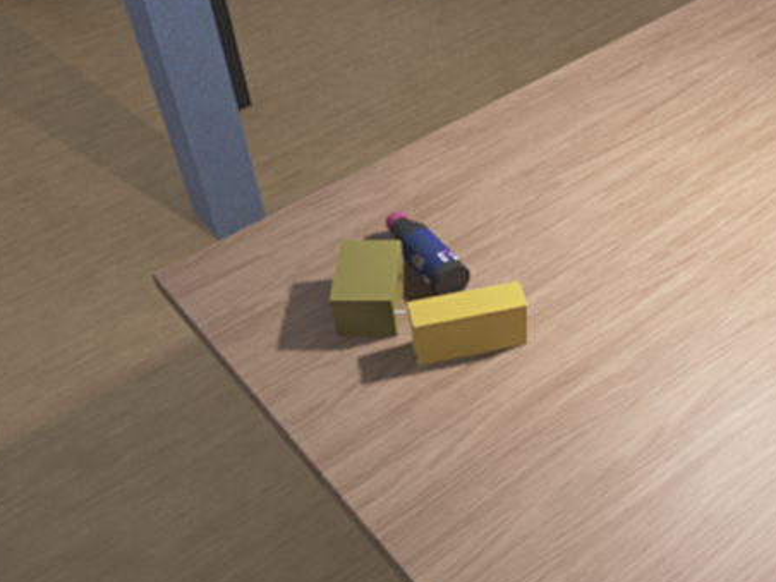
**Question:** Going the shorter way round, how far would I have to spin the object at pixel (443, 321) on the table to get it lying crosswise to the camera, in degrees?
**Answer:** 9

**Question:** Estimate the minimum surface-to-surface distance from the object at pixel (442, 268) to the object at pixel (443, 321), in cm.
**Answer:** 5.0

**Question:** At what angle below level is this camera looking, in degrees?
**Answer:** 45

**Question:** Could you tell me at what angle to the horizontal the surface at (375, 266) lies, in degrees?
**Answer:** 0

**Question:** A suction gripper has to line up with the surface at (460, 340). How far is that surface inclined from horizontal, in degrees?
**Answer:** 90

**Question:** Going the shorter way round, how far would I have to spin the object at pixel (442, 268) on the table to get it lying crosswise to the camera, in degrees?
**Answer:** 60

